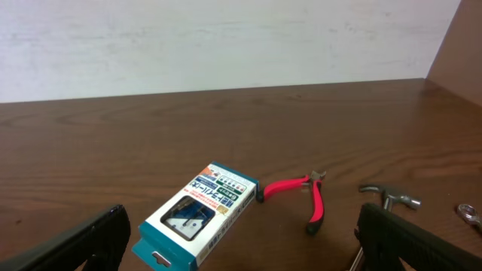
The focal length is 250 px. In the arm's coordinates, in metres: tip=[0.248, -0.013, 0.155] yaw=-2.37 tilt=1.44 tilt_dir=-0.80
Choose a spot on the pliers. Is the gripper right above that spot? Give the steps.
Pliers: pixel (312, 180)
Spot straight below the gripper: below the image
Offset right in the image ≈ 0.091 m
Offset up in the image ≈ 0.188 m
Image right, in the arm's axes = (cos(yaw), sin(yaw)) = (cos(-2.37), sin(-2.37)) = (-0.717, -0.697)
Image up, in the arm's axes = (-sin(yaw), cos(yaw)) = (0.697, -0.717)
Move = offset right × image right + offset up × image up = 0.091 × (-0.717, -0.697) + 0.188 × (0.697, -0.717) = (0.066, -0.198) m
Target = tip + move = (0.248, -0.013) + (0.066, -0.198) = (0.314, -0.211) m
Length of the move = √(0.066² + (-0.198)²) = 0.209 m
Lined up (within 0.02 m)? 0.209 ≥ 0.02, so no
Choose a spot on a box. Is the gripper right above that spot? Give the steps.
Box: pixel (184, 228)
Spot straight below the gripper: below the image
Offset right in the image ≈ -0.067 m
Offset up in the image ≈ 0.110 m
Image right, in the arm's axes = (cos(yaw), sin(yaw)) = (cos(-2.37), sin(-2.37)) = (-0.717, -0.697)
Image up, in the arm's axes = (-sin(yaw), cos(yaw)) = (0.697, -0.717)
Move = offset right × image right + offset up × image up = -0.067 × (-0.717, -0.697) + 0.110 × (0.697, -0.717) = (0.125, -0.032) m
Target = tip + move = (0.248, -0.013) + (0.125, -0.032) = (0.373, -0.045) m
Length of the move = √(0.125² + (-0.032)²) = 0.129 m
Lined up (within 0.02 m)? 0.129 ≥ 0.02, so no
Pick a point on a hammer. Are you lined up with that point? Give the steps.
Hammer: pixel (394, 196)
Spot straight below the gripper: below the image
Offset right in the image ≈ 0.186 m
Offset up in the image ≈ 0.155 m
Image right, in the arm's axes = (cos(yaw), sin(yaw)) = (cos(-2.37), sin(-2.37)) = (-0.717, -0.697)
Image up, in the arm's axes = (-sin(yaw), cos(yaw)) = (0.697, -0.717)
Move = offset right × image right + offset up × image up = 0.186 × (-0.717, -0.697) + 0.155 × (0.697, -0.717) = (-0.025, -0.241) m
Target = tip + move = (0.248, -0.013) + (-0.025, -0.241) = (0.223, -0.254) m
Length of the move = √((-0.025)² + (-0.241)²) = 0.242 m
Lined up (within 0.02 m)? 0.242 ≥ 0.02, so no
